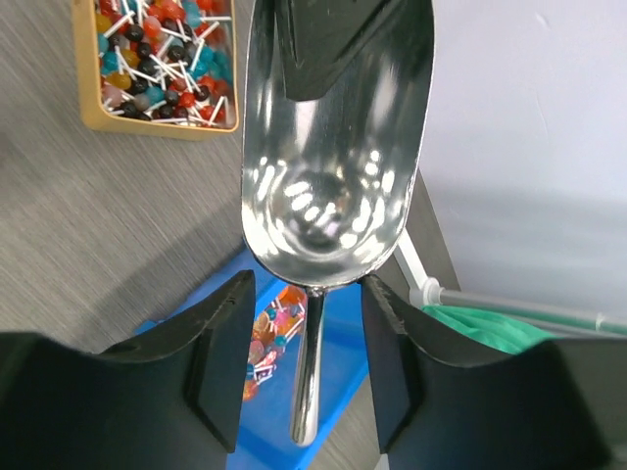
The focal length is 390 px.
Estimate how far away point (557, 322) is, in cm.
50.5
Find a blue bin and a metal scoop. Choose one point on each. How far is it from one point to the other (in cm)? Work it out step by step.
Blue bin: at (266, 447), depth ≈ 34.1 cm
Metal scoop: at (331, 159), depth ≈ 13.2 cm
Offset in the image plane ≈ 22.3 cm
Depth offset = 34.1 - 13.2 = 20.9 cm
Straight-line distance = sqrt(offset in the image plane^2 + depth offset^2) = sqrt(22.3^2 + 20.9^2) = 30.6 cm
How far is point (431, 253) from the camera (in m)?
0.685
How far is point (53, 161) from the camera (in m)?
0.283
